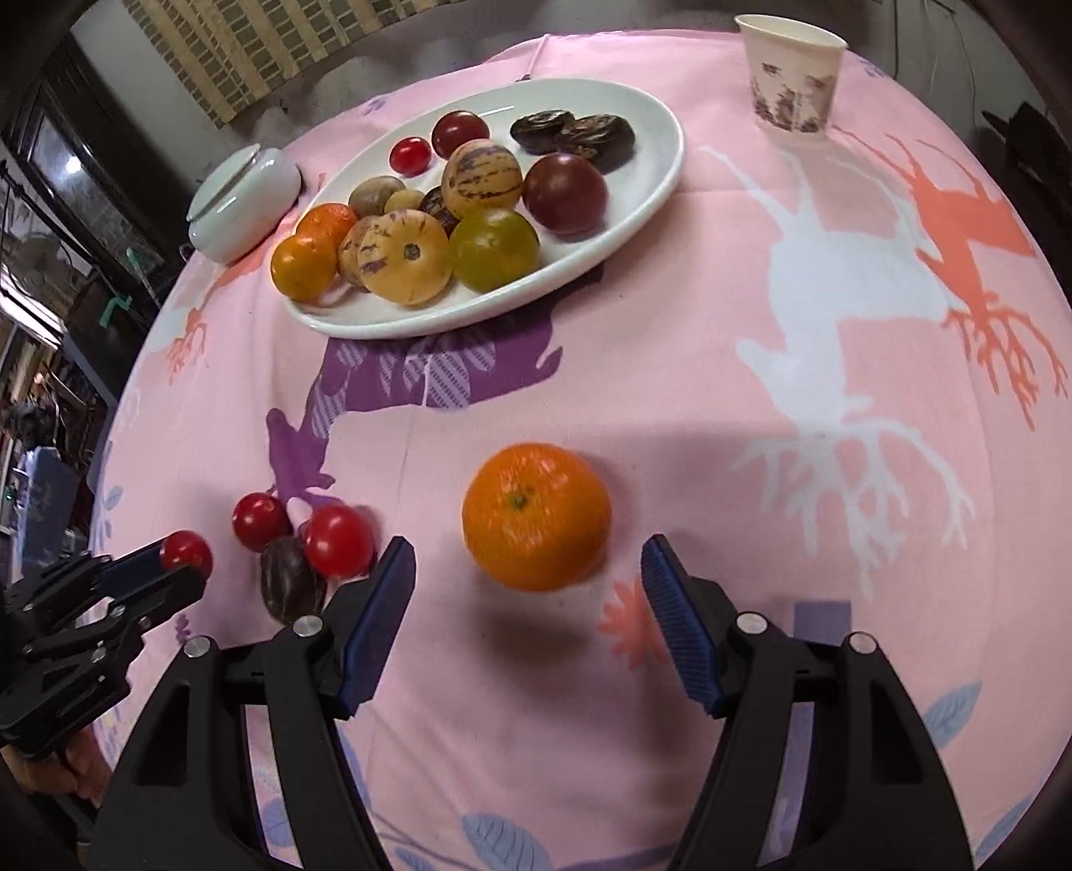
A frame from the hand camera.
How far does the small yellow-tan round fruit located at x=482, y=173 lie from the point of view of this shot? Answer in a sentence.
From where the picture was taken, the small yellow-tan round fruit located at x=482, y=173 is about 14.9 cm away.

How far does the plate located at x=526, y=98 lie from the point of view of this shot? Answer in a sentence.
From where the picture was taken, the plate located at x=526, y=98 is about 23.5 cm away.

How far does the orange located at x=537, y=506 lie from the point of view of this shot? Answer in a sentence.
From where the picture was taken, the orange located at x=537, y=506 is about 11.1 cm away.

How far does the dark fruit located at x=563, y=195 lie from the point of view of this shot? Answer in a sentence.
From where the picture was taken, the dark fruit located at x=563, y=195 is about 15.4 cm away.

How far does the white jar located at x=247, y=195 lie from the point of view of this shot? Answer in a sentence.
From where the picture was taken, the white jar located at x=247, y=195 is about 27.0 cm away.

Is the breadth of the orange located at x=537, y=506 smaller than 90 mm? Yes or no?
Yes

